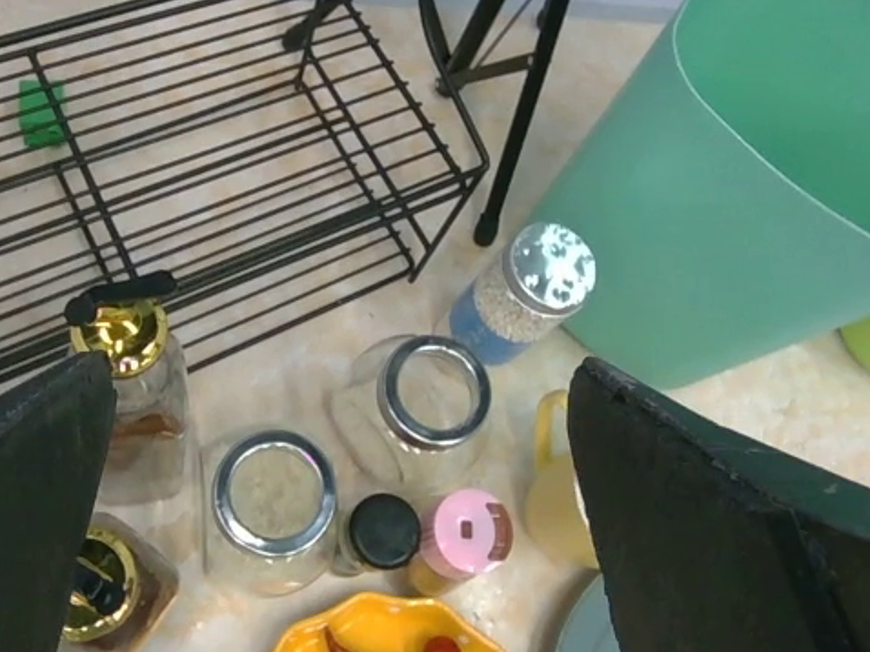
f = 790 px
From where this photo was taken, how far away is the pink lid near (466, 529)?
0.439 m
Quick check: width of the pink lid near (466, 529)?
0.052 m
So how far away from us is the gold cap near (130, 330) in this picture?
0.282 m
